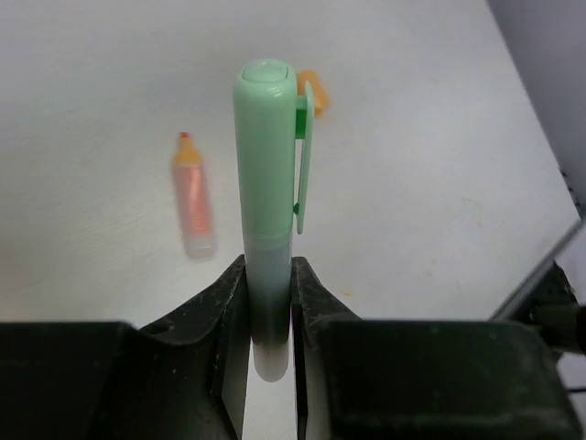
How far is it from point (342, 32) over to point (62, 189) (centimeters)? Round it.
A string stretched from point (342, 32) to point (62, 189) would measure 33 cm.
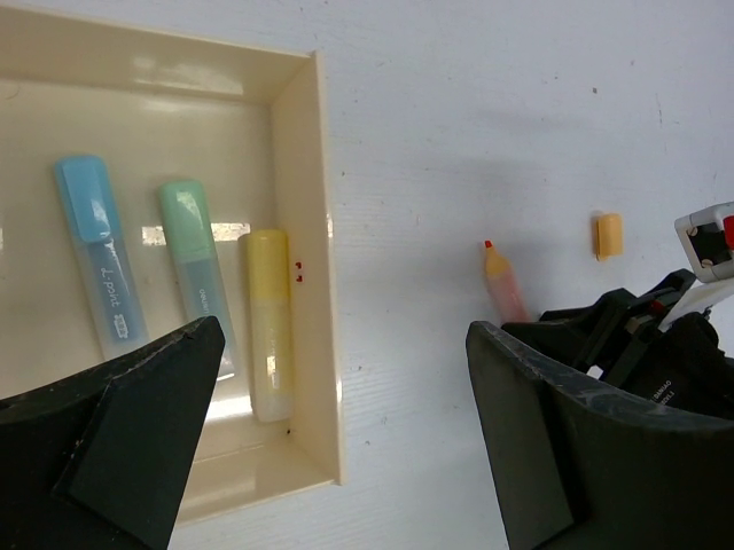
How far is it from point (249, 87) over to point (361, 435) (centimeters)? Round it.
A string stretched from point (249, 87) to point (361, 435) would measure 24 cm.
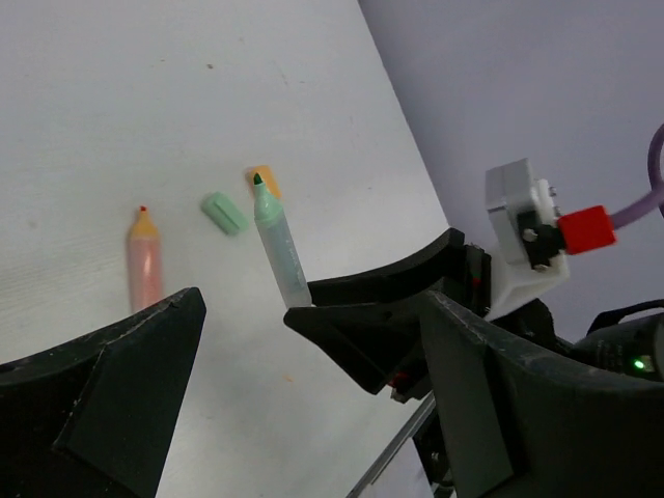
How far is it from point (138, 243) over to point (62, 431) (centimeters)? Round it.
A string stretched from point (138, 243) to point (62, 431) would measure 28 cm.
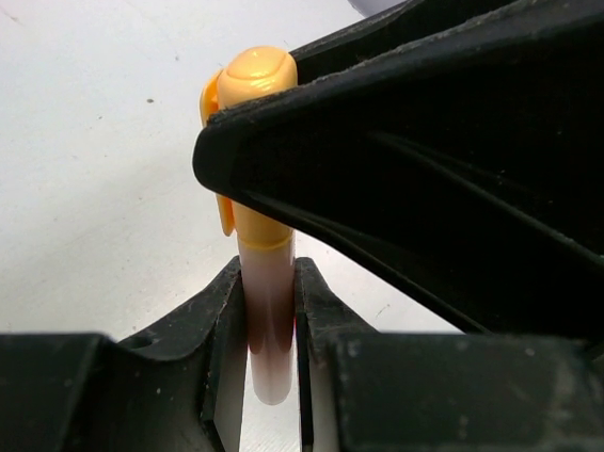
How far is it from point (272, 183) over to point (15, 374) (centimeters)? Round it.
A string stretched from point (272, 183) to point (15, 374) would measure 5 cm.
